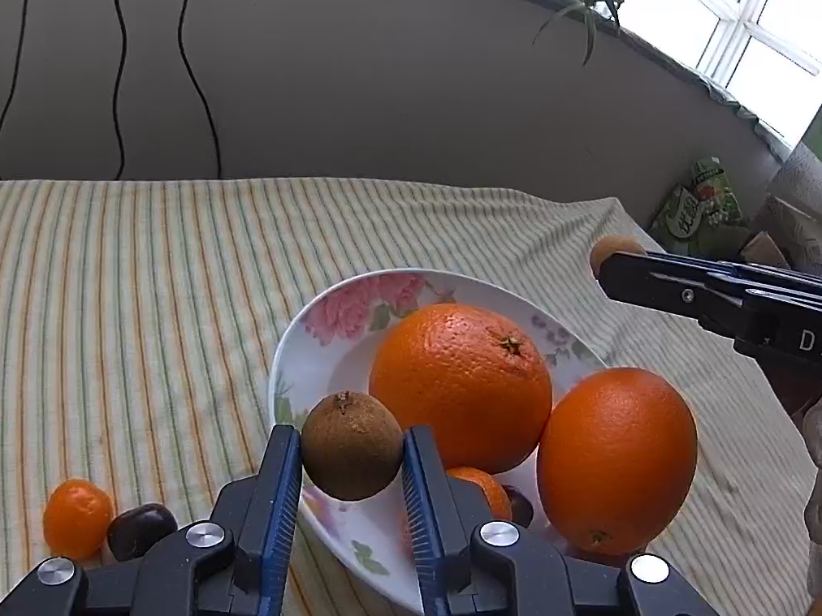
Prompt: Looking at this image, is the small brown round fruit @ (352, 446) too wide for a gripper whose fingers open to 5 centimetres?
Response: No.

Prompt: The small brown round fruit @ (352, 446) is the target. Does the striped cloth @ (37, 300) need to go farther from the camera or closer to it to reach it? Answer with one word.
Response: Closer.

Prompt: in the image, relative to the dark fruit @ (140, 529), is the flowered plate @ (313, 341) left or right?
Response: Right.

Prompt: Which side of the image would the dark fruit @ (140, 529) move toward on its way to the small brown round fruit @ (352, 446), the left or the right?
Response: Right.

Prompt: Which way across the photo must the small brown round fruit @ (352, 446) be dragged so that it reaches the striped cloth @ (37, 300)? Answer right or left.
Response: Left.

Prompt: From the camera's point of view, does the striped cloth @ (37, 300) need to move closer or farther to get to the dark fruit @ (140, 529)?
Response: Closer.

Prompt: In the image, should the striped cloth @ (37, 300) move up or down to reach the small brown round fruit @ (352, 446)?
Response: Down.

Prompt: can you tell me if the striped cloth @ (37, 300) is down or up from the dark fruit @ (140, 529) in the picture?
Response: Up.

